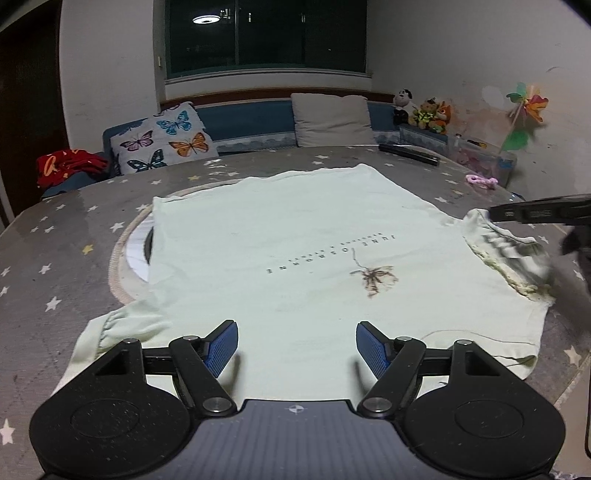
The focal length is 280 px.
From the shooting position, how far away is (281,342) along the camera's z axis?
0.632 feet

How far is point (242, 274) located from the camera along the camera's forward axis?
259 millimetres

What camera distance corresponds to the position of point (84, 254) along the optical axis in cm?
28.4

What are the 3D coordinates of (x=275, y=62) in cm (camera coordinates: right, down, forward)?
(-23.0, -194.2, 220.7)

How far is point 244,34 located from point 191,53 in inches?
20.94

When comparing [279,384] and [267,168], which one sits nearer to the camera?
[279,384]

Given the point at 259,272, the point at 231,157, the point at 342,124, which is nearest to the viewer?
the point at 259,272

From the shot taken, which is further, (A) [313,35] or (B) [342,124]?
(A) [313,35]

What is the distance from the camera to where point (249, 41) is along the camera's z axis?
200.2cm

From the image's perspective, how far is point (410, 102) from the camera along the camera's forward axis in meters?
1.926

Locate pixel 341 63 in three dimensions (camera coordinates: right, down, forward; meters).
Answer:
(0.461, -2.087, 2.366)

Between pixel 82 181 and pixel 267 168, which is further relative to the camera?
pixel 82 181

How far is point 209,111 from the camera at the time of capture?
1.605m

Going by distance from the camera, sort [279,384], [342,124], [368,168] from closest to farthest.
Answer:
[279,384] < [368,168] < [342,124]

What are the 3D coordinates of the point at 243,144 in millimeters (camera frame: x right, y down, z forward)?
(-388, -802, 1785)

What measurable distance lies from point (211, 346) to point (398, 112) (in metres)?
2.389

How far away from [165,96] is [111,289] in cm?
247.8

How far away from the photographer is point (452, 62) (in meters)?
1.416

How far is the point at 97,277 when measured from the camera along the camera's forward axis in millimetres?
248

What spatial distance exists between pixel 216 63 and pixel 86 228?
2529 mm

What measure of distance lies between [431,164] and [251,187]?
1.474ft

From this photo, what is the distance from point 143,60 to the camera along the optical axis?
1325 mm

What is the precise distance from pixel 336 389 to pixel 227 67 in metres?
2.821
